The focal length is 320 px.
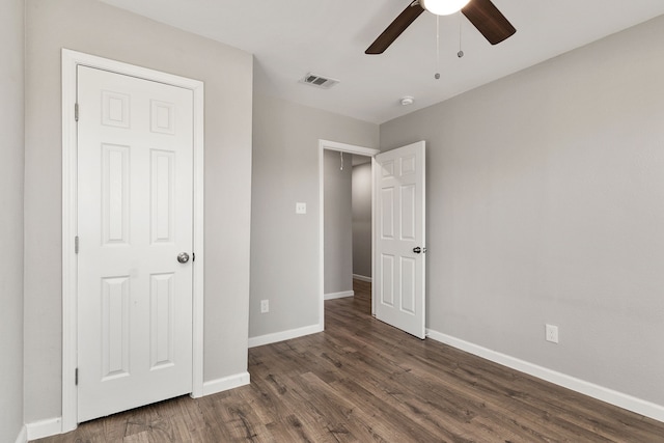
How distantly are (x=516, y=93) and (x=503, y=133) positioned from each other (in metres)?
0.33

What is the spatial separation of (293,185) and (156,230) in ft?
5.33

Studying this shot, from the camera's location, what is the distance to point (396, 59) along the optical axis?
2527 millimetres

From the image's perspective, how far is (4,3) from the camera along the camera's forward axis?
56.8 inches

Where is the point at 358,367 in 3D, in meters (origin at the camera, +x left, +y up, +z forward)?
(-0.22, -1.24, 2.70)

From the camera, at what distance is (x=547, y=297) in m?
2.51

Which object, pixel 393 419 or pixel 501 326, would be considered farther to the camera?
pixel 501 326

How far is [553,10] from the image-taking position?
1930mm

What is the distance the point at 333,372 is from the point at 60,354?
1.81 metres

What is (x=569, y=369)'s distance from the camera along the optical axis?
2.37 meters

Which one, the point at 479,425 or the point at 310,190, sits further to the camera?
the point at 310,190

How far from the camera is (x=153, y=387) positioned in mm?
2062

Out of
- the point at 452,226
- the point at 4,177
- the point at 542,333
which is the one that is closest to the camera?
the point at 4,177

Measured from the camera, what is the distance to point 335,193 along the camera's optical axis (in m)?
5.21

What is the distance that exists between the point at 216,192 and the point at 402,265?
2.25 meters

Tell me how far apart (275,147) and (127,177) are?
1.60 metres

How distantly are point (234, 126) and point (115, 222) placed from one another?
1.02 meters

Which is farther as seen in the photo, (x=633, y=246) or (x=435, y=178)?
(x=435, y=178)

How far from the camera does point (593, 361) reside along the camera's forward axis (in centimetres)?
225

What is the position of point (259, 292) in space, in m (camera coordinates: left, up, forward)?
(0.73, -0.71, 3.22)

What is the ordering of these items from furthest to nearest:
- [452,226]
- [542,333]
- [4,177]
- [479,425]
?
[452,226], [542,333], [479,425], [4,177]

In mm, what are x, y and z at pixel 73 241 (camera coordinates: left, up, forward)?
(1481, -113, 1821)

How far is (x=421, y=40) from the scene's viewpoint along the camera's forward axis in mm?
2264
